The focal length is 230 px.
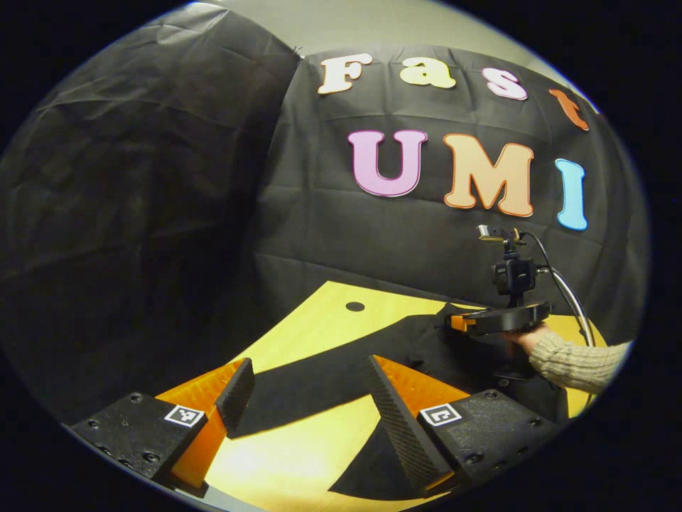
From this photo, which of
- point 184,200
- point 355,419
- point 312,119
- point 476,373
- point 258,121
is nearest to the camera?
point 355,419

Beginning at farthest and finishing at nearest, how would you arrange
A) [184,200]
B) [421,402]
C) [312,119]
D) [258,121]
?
[312,119] > [258,121] > [184,200] > [421,402]

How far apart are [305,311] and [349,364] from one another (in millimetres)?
211

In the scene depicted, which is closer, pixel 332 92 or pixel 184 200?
pixel 184 200

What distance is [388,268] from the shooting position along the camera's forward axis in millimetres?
827

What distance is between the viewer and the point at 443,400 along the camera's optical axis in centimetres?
7.8

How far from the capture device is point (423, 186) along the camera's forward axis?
72.4cm

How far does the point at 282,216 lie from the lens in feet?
3.04

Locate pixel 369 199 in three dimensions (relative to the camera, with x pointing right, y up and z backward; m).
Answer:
(0.111, 0.239, -0.816)

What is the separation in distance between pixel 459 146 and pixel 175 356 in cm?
122.8

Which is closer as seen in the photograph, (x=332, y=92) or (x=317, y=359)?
(x=317, y=359)

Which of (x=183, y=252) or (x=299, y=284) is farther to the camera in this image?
(x=299, y=284)

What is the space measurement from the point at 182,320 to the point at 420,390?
2.232 feet

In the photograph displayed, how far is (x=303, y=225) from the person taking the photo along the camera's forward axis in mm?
936

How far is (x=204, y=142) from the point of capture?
0.48 metres

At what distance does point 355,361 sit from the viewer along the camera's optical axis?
363 mm

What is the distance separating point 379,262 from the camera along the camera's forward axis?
83.9 centimetres

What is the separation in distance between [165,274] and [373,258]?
696mm

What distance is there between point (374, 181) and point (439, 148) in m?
0.29

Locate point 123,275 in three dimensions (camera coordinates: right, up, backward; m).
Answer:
(-0.462, -0.047, -0.312)

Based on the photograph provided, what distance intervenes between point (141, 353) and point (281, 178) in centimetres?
89.5

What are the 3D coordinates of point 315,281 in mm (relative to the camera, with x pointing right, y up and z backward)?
(-108, -124, -960)

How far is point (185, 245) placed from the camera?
512mm
